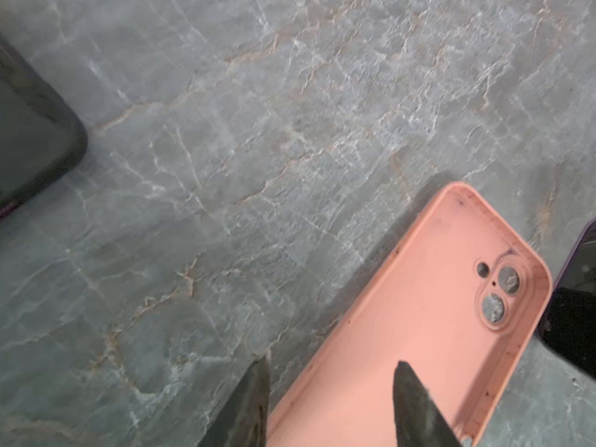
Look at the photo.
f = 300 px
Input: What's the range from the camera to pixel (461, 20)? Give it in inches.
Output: about 6.9 in
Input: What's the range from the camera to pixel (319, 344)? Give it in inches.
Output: about 5.2 in
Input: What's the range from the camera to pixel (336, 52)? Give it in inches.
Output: about 6.1 in
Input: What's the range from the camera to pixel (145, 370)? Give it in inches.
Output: about 4.7 in
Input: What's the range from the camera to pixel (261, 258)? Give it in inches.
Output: about 5.2 in
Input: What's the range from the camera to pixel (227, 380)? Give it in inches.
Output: about 4.9 in
